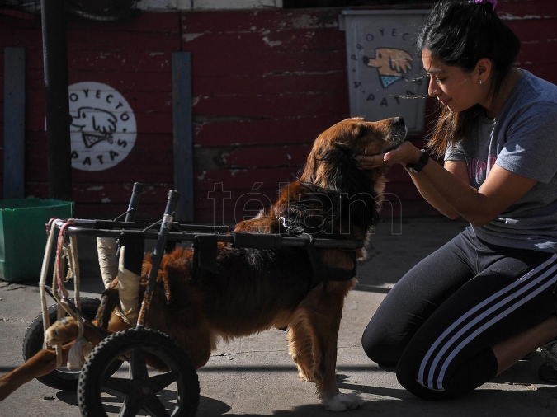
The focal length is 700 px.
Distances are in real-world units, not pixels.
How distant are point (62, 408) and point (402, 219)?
4.12 meters

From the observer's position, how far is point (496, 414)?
118 inches

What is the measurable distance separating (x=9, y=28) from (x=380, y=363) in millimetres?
4595

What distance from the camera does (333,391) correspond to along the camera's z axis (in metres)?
3.12

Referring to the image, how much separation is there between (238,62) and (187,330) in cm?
401

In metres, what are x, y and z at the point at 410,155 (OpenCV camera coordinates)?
(0.56, -0.23, 2.97)

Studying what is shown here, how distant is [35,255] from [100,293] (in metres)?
0.57

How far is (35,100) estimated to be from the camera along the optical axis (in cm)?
637

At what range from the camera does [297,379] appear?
345 centimetres

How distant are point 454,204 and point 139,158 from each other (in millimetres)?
3987

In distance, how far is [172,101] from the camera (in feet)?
21.0

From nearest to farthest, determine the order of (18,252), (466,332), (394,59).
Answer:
(466,332)
(18,252)
(394,59)

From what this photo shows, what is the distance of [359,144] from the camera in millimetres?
3273

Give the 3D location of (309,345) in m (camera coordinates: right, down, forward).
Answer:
(0.14, 0.64, 3.27)

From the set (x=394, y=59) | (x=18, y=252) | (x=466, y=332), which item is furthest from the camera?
(x=394, y=59)

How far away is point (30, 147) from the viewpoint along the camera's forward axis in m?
6.42

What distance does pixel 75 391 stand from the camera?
326cm

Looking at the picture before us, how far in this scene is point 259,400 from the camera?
3179 millimetres

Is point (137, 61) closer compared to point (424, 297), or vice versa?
point (424, 297)

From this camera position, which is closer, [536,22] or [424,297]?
[424,297]

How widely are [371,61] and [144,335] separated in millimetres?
4107

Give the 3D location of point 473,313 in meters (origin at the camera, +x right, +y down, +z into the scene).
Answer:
(0.86, 0.46, 3.05)

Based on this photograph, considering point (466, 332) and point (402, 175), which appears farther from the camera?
point (402, 175)
